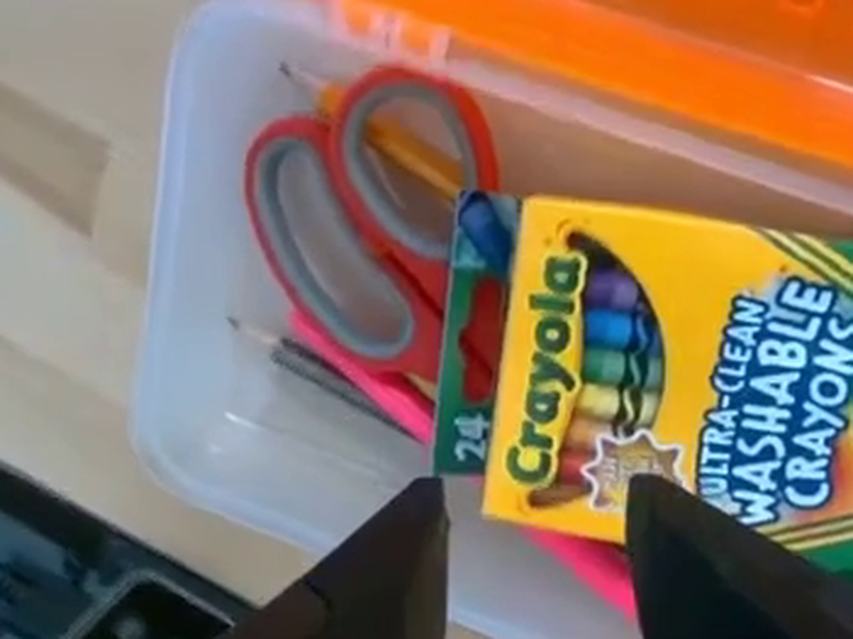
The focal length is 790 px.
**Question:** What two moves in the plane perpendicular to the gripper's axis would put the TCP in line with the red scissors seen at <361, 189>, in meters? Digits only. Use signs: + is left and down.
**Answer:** [+0.040, -0.028]

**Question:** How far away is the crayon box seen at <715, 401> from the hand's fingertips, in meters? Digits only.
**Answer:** 0.068

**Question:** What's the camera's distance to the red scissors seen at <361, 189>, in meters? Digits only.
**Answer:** 0.209

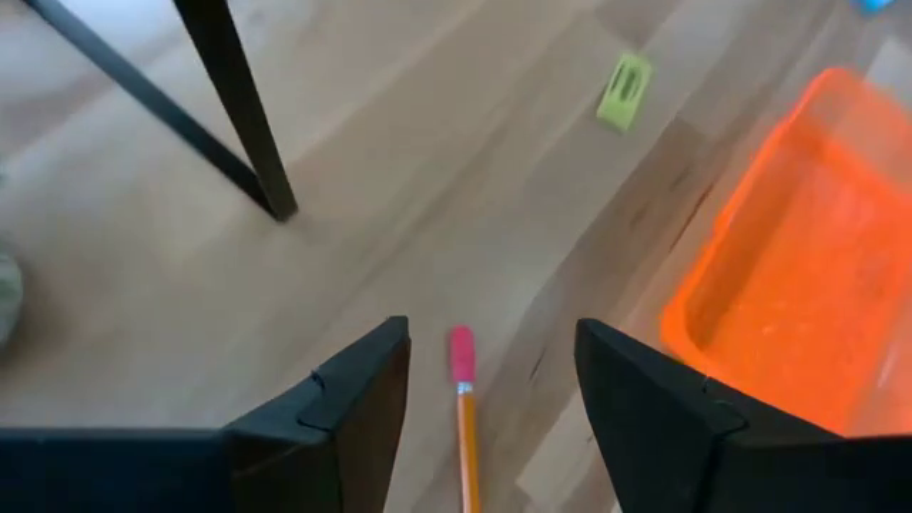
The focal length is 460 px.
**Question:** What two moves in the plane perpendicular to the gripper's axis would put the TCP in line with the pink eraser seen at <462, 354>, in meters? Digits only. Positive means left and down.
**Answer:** [+0.009, +0.057]

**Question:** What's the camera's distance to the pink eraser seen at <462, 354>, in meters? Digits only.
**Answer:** 0.212

